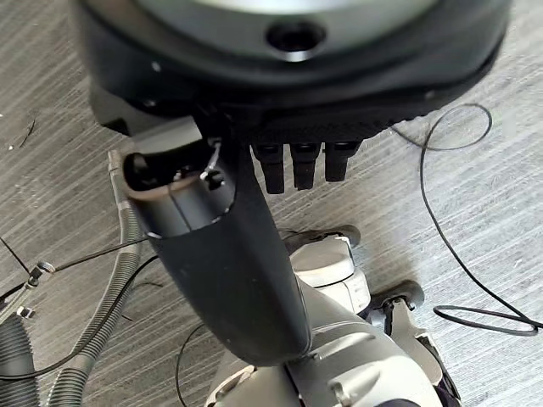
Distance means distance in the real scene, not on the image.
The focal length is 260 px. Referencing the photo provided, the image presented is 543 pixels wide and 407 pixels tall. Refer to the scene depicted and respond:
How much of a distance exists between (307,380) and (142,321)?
0.732m

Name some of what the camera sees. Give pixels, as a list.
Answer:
- grey floor (51, 102)

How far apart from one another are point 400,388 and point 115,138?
2.740ft

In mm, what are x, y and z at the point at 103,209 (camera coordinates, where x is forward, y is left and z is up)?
(743, 482, 6)

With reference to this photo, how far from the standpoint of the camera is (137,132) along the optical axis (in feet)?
0.211

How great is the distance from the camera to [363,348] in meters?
0.161

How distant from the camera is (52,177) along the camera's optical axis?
2.521 feet

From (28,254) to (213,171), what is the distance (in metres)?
1.040

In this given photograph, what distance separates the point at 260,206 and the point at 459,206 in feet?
2.219

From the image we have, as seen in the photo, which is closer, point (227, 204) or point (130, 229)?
point (227, 204)

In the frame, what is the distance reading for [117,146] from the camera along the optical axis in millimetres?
729

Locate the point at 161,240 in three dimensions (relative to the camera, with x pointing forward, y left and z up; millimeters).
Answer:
(71, 30, -8)

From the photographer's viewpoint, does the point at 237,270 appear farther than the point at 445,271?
No

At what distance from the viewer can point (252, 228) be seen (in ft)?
0.266

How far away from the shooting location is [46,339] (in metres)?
0.788

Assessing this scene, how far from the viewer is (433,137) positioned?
597 mm

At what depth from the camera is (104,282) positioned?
0.746 metres

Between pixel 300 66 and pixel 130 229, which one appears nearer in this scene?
pixel 300 66
